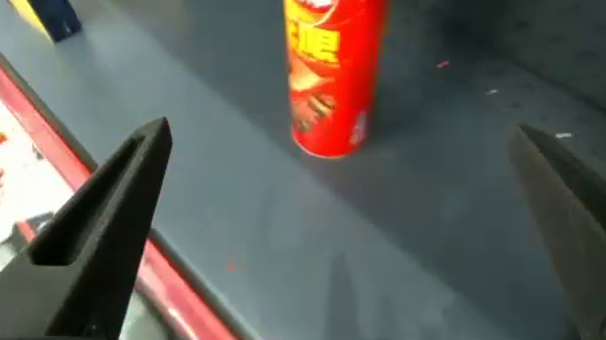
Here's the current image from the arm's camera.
Input: The spot at (368, 264) nearer to the lens than the chip can seen at (333, 34)? True or false?
Output: False.
Input: For my depth test, please say which of the spot at (430, 256) and the spot at (246, 151) is the farther object.
Output: The spot at (246, 151).
Input: Can you tell how far the spot at (262, 308) is from the camera? Answer in centimeters.
Output: Approximately 31.9cm.
Input: The spot at (268, 250) vs the spot at (43, 137), which is nearer the lens?
Output: The spot at (268, 250).
Input: How far is it from the chip can seen at (333, 34) over to the spot at (43, 137)? Answer in centimeters.
Output: Approximately 31.7cm.
